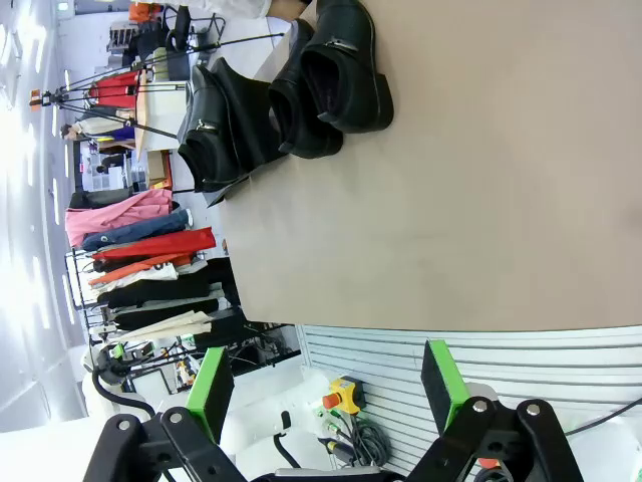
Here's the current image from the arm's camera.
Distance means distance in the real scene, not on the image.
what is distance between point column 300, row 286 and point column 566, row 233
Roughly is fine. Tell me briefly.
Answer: Estimated: 57 centimetres.
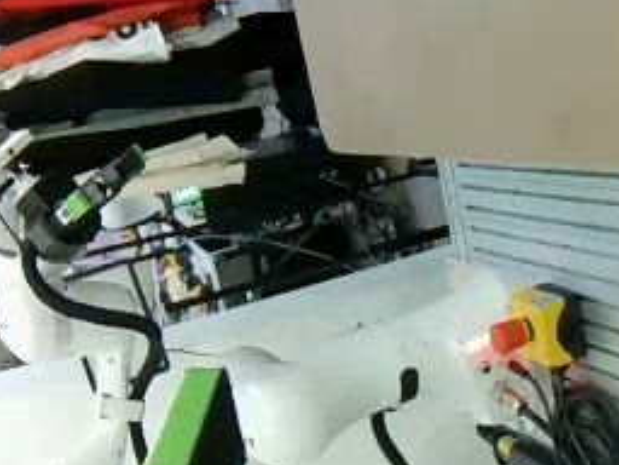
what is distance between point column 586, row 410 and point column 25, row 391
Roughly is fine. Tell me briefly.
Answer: Estimated: 90 centimetres.
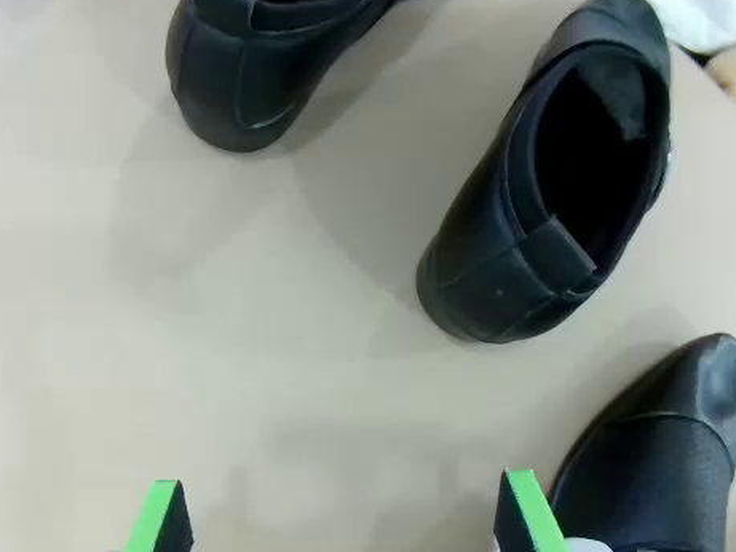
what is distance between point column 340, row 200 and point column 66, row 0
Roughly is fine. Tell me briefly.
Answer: Estimated: 20 centimetres.
